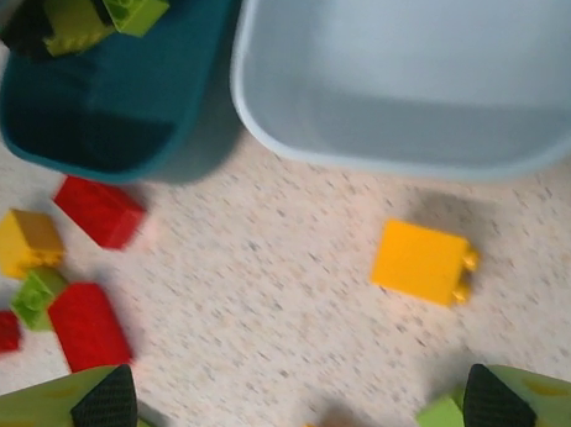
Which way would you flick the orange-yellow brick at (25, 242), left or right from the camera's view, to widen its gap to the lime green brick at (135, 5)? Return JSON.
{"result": "left"}
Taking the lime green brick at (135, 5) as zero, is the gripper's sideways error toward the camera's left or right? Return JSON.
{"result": "right"}
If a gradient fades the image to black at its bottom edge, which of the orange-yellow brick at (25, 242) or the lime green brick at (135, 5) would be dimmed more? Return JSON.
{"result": "the orange-yellow brick"}
